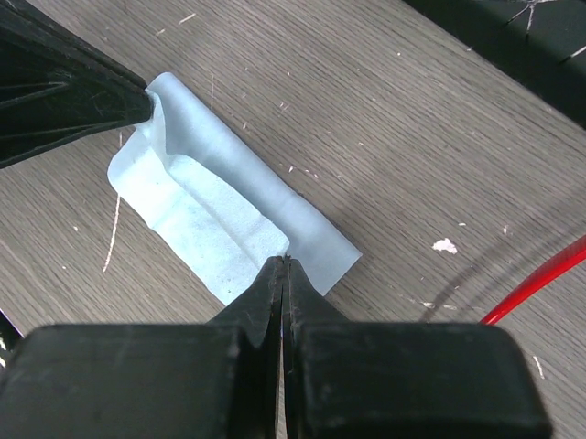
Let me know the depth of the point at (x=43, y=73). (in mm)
129 millimeters
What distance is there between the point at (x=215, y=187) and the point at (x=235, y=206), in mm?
14 millimeters
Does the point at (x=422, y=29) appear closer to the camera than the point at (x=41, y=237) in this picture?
yes
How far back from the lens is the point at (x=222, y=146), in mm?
185 millimeters
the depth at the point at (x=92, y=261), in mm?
200 millimeters
